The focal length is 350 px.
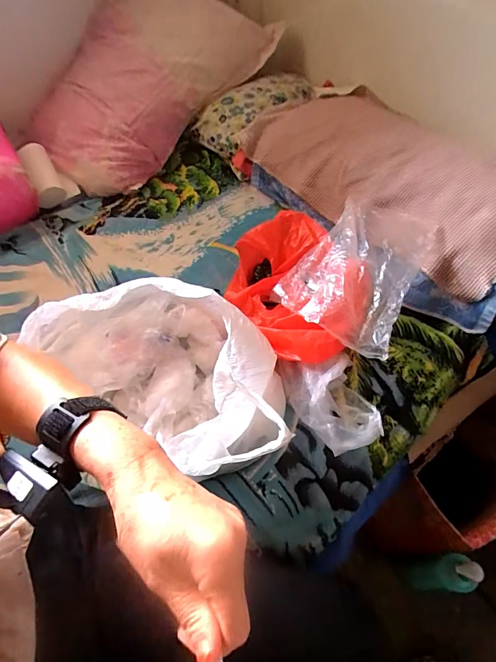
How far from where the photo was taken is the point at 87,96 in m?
0.811

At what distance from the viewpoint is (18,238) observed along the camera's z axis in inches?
30.53

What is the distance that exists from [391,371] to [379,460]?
0.152 m

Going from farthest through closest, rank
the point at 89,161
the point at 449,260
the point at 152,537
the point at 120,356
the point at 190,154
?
the point at 190,154, the point at 89,161, the point at 449,260, the point at 120,356, the point at 152,537

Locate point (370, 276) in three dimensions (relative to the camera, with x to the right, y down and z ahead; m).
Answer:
(0.204, -0.090, 0.588)

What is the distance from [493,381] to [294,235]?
0.449 metres

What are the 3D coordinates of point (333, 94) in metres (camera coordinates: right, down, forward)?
(0.209, -0.577, 0.864)

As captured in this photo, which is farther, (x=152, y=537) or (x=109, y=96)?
(x=109, y=96)

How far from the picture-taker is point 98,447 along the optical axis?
0.871 ft

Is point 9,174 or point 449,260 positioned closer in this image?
point 449,260

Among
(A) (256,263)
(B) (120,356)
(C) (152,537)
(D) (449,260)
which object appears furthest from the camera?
(A) (256,263)

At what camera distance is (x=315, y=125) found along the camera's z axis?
31.88 inches

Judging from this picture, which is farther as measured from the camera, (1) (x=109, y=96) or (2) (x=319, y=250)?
(1) (x=109, y=96)

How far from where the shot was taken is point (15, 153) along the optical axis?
0.764 meters

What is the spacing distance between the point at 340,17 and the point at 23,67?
805mm

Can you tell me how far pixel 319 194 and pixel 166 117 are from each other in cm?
41.2

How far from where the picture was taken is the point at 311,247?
65.0cm

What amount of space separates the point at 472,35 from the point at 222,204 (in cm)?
112.1

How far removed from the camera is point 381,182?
27.61 inches

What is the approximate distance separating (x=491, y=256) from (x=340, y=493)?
0.462 metres

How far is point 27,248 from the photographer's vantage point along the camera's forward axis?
30.47 inches

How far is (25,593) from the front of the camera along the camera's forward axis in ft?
1.078

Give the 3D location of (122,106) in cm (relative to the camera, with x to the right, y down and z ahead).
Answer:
(-27.0, -48.3, 76.3)
